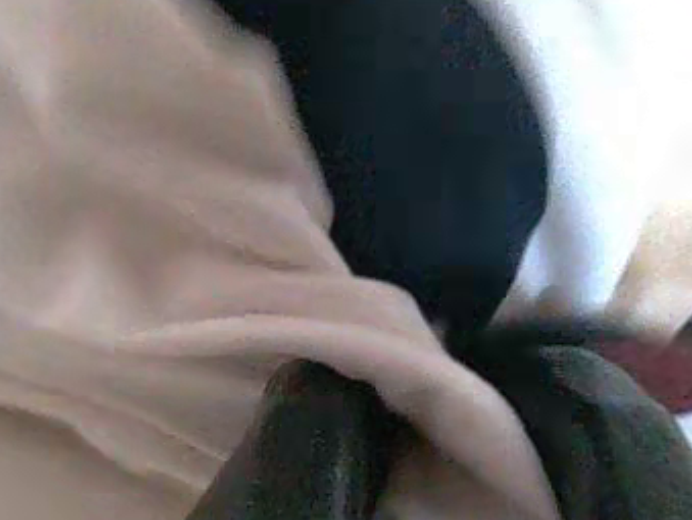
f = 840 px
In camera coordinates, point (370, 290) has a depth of 82 millimetres.
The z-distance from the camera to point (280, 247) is 84 millimetres.
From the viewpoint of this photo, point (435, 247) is 86 millimetres away.
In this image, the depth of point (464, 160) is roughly 84 millimetres.
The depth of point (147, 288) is 89 millimetres.
